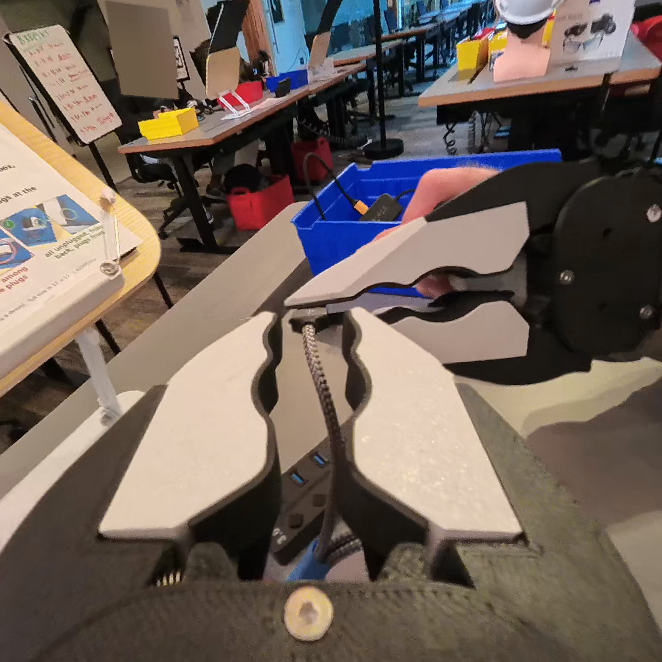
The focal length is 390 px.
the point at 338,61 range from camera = 3.952m
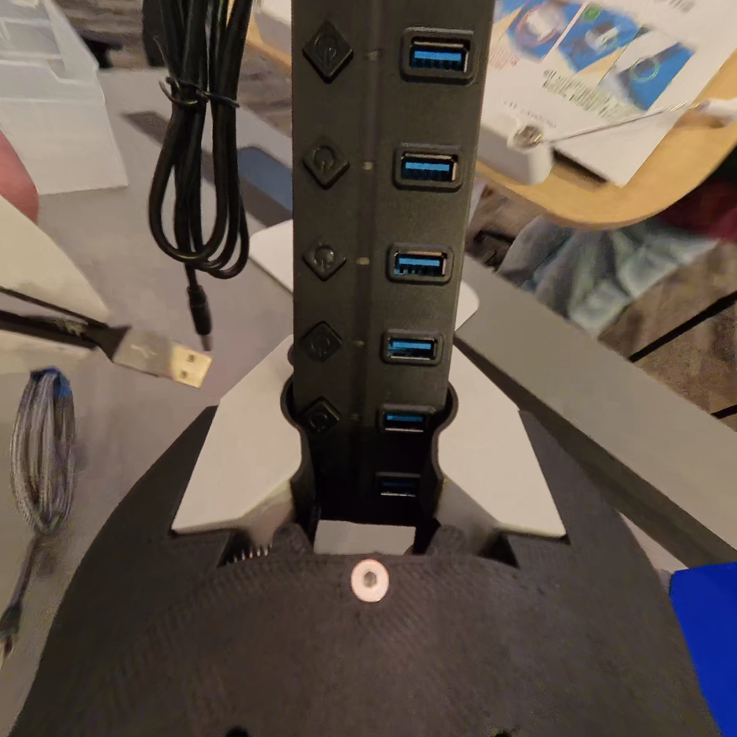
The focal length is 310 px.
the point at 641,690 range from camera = 0.040m
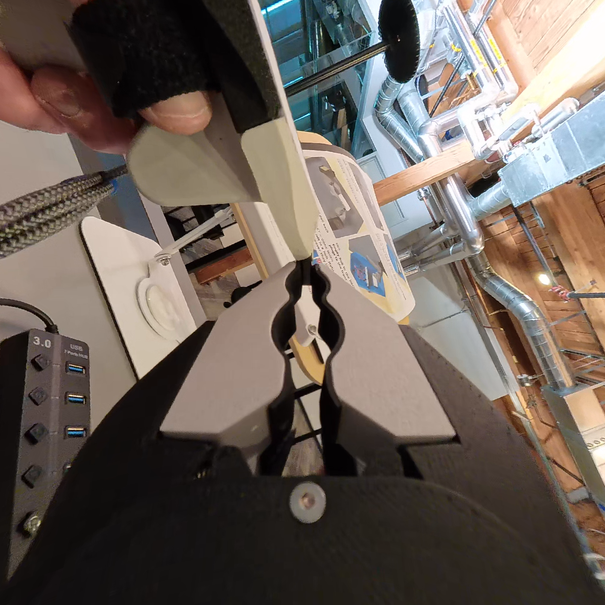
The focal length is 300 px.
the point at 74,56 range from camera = 0.096m
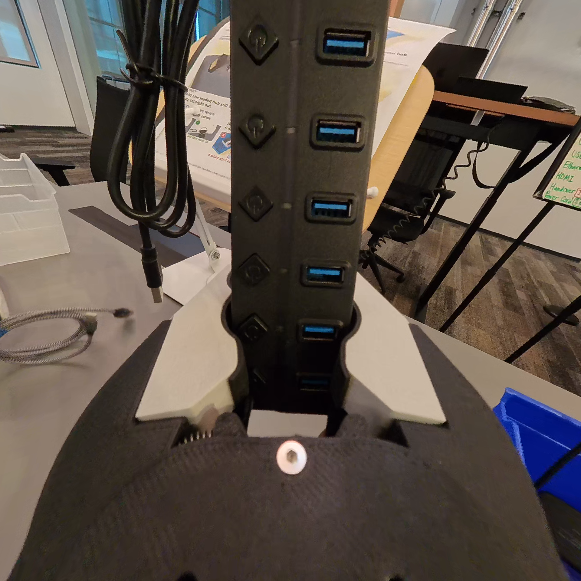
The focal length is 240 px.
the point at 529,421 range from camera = 0.210m
